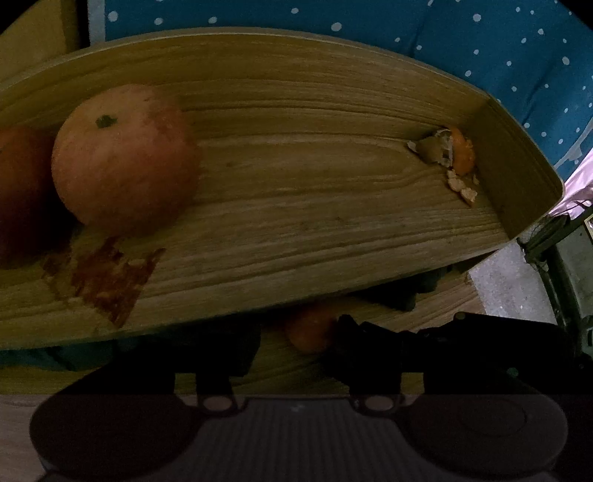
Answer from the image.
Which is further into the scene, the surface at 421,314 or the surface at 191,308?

surface at 421,314

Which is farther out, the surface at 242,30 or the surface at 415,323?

surface at 415,323

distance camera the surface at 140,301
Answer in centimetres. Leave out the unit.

10.1

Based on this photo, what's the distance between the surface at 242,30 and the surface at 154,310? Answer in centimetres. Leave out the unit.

13.5

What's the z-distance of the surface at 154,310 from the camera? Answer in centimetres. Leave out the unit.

10.2

